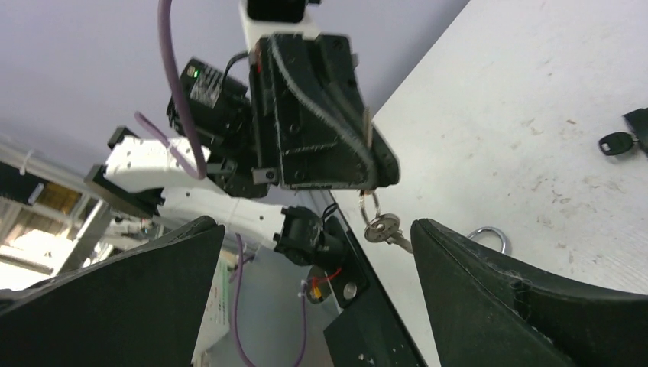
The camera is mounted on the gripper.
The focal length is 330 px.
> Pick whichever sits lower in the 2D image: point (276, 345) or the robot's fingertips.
point (276, 345)
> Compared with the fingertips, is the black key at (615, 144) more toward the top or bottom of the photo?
top
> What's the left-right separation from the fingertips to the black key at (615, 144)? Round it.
13 inches right
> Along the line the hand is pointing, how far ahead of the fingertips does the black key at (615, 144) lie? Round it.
7 inches
